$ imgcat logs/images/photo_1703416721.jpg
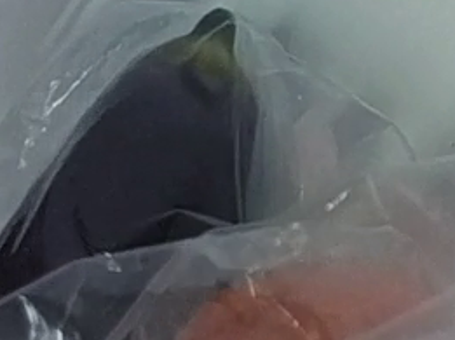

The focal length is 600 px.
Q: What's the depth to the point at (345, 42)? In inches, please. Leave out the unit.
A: 8.2
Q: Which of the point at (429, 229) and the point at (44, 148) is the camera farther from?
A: point at (44, 148)
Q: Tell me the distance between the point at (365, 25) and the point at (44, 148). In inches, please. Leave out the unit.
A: 6.3
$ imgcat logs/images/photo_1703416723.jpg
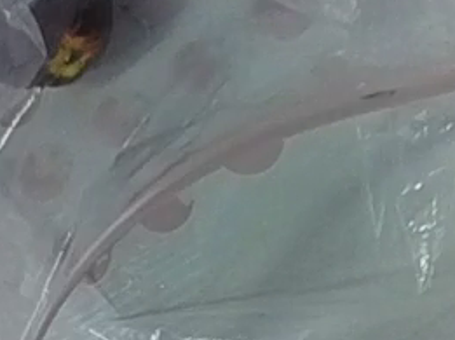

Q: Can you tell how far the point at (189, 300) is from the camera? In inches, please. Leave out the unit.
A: 8.6
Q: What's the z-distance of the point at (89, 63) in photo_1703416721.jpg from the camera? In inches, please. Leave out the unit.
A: 11.3
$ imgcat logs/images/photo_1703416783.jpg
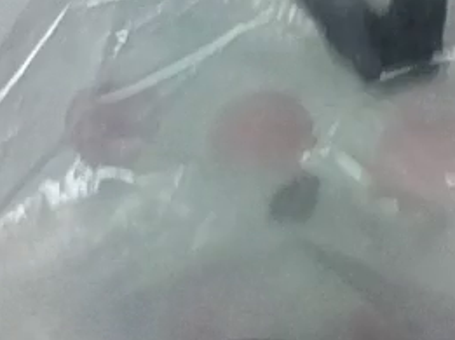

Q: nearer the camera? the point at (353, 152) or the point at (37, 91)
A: point at (353, 152)
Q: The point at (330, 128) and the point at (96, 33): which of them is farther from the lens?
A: point at (96, 33)
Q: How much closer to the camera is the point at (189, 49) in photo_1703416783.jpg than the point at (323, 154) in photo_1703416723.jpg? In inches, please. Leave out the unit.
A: 2.2
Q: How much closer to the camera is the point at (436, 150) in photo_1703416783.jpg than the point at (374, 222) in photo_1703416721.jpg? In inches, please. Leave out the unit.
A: 1.5
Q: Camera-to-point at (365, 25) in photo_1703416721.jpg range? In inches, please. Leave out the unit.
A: 8.1
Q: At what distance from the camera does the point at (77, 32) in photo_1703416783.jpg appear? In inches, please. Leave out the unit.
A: 6.9
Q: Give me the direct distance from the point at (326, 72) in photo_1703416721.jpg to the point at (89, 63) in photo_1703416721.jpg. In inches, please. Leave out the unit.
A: 5.1
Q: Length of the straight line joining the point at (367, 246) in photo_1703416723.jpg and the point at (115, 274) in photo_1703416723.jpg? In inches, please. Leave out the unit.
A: 3.8
